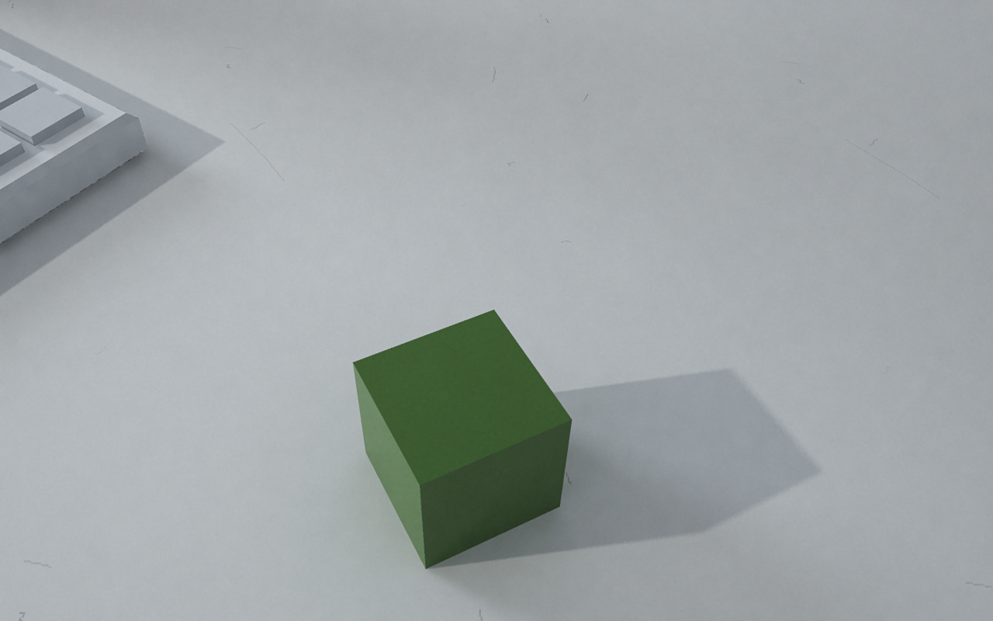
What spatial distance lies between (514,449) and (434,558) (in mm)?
31

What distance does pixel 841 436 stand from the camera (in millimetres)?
202

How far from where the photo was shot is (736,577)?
0.587 feet

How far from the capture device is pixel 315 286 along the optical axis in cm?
22.9

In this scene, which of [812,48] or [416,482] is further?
[812,48]

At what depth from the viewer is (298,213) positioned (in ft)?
0.809

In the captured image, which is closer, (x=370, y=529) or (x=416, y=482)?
(x=416, y=482)

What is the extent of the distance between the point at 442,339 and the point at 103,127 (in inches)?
5.08

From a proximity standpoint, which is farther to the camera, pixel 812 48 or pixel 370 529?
pixel 812 48

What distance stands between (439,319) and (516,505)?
0.059 m

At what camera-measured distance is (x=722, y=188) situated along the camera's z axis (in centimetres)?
25.8

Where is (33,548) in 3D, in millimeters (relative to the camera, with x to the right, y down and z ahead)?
(-90, 46, 180)

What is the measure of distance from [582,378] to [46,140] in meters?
0.153

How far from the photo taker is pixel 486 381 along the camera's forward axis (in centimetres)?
17.2

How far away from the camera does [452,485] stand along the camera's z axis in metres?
0.162

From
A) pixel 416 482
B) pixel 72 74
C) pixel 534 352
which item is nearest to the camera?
pixel 416 482

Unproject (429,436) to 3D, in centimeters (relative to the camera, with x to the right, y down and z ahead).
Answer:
(-1.2, 2.2, 16.3)

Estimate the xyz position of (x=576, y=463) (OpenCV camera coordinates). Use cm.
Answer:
(1.7, 3.2, 19.6)

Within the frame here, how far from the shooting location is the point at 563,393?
0.208 m

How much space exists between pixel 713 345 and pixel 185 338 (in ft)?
0.406

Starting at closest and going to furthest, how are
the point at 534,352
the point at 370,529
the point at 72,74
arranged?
1. the point at 370,529
2. the point at 534,352
3. the point at 72,74

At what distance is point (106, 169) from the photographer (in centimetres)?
25.2

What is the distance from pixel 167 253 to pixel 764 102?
0.181 metres
